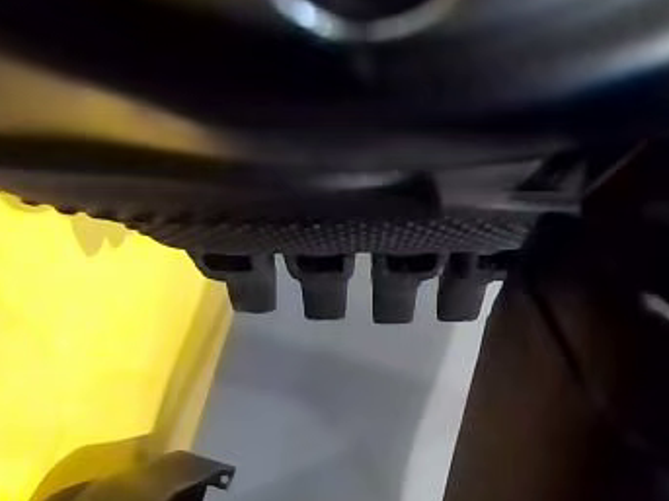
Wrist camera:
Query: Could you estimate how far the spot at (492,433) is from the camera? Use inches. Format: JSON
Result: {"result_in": 2.5}
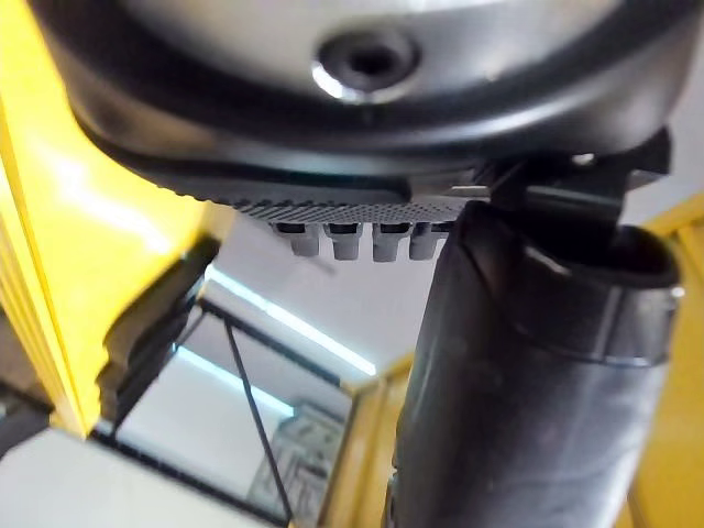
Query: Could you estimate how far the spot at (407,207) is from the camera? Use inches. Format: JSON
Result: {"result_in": 2.8}
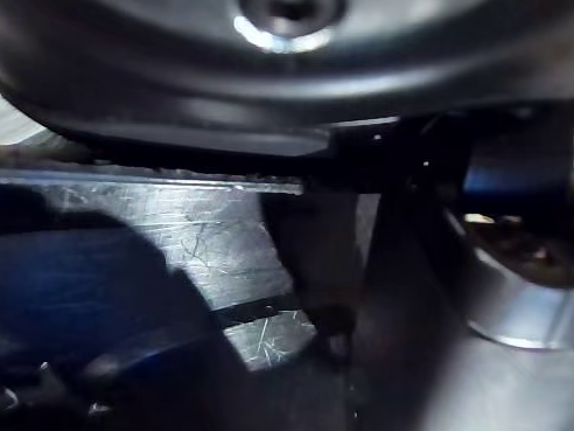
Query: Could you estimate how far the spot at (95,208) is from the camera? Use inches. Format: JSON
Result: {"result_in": 3.3}
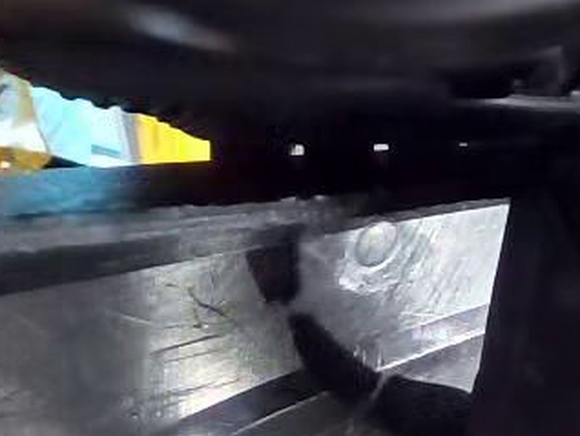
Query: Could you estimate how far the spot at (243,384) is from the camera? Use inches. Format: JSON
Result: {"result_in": 3.3}
